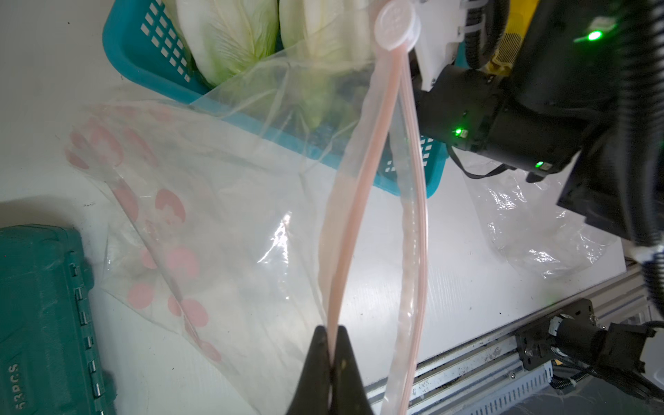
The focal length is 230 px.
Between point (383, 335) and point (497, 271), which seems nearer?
point (383, 335)

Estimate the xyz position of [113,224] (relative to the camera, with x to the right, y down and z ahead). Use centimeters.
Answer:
(-26.0, 1.9, 27.6)

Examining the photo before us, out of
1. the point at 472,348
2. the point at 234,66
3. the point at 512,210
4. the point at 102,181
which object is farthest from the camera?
the point at 512,210

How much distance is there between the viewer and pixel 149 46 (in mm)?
229

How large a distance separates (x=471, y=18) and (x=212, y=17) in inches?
8.34

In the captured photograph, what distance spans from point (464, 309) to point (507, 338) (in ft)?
0.358

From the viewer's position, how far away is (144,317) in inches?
11.10

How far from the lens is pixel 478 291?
0.409m

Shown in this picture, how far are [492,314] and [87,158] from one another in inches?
25.12

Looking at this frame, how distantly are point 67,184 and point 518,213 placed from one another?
68.5cm

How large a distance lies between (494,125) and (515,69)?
35 millimetres

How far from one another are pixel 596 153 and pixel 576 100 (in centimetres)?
4.1

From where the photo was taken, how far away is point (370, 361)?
0.354 metres

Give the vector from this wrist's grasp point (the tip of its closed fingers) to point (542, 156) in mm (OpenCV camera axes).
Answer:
(153, -85, 71)

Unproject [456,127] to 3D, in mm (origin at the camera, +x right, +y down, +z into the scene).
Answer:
(102, -60, 187)

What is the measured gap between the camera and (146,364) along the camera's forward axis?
0.281 meters

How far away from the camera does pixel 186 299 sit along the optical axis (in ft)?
0.926

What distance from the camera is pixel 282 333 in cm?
29.3

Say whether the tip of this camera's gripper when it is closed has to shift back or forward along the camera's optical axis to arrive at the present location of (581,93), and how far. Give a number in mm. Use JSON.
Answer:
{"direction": "forward", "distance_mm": 38}

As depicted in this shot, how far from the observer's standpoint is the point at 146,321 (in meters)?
0.282

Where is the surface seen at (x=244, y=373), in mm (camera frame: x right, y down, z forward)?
(-112, 202, 299)

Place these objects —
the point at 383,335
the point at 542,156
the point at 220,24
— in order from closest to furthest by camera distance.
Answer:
the point at 542,156, the point at 220,24, the point at 383,335

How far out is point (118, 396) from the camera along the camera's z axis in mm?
273

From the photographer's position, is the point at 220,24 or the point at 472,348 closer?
the point at 220,24

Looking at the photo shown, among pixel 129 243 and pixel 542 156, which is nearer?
pixel 542 156

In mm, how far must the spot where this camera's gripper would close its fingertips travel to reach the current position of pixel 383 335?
310

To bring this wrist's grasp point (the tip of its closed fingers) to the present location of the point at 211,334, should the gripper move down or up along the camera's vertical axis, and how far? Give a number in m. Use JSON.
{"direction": "down", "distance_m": 0.099}
